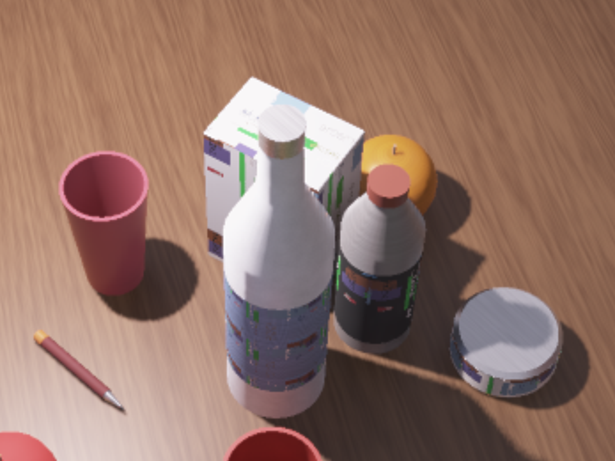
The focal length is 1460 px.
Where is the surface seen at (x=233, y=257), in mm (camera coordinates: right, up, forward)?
(-50, -18, 972)

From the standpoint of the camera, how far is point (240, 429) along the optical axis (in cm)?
110.7

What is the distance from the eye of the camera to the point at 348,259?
3.509 feet

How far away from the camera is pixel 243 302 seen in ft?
3.28

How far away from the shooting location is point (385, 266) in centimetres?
105.4

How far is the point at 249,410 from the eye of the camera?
1.12 m

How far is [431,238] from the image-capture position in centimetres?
121.9

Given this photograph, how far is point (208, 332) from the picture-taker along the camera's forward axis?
115.7 cm

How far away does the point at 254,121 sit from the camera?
1.08 m

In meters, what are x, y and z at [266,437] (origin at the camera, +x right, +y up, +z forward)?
(-0.028, -0.143, 1.009)

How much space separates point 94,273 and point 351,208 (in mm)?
225

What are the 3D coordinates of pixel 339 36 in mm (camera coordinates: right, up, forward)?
(30, 181, 1355)

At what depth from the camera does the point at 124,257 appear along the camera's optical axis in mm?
1131
